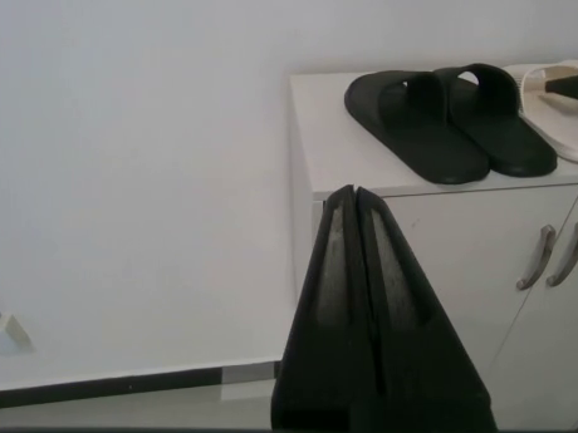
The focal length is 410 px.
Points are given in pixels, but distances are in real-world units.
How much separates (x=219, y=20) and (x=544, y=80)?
431 millimetres

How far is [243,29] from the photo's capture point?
57.5 centimetres

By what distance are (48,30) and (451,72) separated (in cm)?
51.6

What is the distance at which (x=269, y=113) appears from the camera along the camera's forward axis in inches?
25.52

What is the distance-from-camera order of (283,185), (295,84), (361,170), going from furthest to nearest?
(283,185) → (295,84) → (361,170)

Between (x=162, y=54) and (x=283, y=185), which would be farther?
(x=283, y=185)

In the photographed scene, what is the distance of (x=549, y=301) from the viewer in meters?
0.512

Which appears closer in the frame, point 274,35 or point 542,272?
point 542,272

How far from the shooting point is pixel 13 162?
0.661 meters

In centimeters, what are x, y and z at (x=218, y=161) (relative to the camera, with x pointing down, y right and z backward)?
(-9.2, -11.8, -69.1)

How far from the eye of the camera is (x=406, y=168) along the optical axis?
0.380 m

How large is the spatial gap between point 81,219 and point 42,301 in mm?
236

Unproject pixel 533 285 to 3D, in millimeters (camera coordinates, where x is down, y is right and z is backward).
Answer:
(86, 304, -485)

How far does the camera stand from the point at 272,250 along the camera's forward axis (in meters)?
0.815

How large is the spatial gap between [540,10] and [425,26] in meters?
0.185

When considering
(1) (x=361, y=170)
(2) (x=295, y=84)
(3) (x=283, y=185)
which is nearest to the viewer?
(1) (x=361, y=170)

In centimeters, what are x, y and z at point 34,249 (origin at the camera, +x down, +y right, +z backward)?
(5.9, -45.5, -76.4)

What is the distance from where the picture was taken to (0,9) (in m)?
0.540

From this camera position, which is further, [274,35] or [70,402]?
[70,402]

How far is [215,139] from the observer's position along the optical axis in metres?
0.668

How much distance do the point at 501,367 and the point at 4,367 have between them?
1.033 m

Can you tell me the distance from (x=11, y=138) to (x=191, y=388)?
721mm

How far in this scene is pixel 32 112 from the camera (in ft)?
2.028
